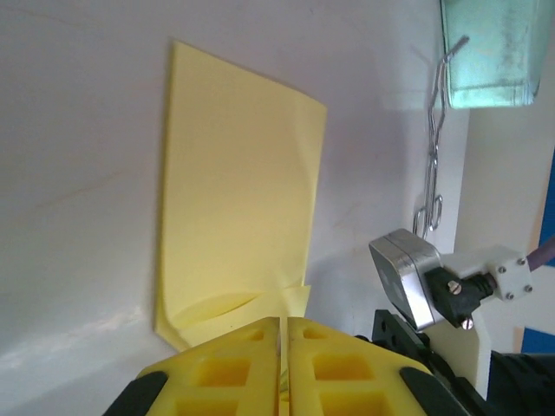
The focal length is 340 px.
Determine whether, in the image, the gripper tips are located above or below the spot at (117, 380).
above
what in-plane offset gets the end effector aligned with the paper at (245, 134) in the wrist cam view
16 mm left, then 36 mm up
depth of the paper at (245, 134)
roughly 148 mm
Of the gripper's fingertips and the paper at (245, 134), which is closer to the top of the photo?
the paper at (245, 134)
